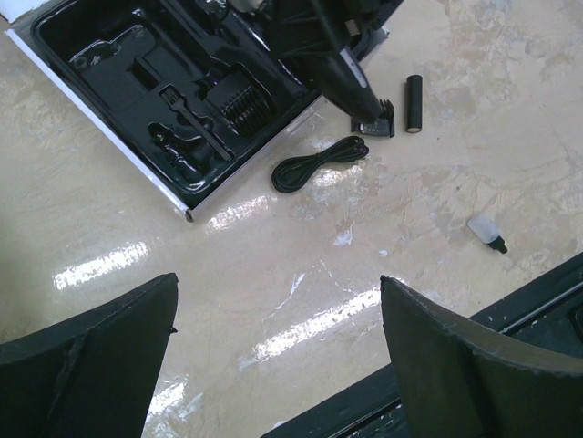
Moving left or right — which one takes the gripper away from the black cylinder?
left
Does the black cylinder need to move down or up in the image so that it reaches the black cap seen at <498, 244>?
down
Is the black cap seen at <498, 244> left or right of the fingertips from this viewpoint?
right
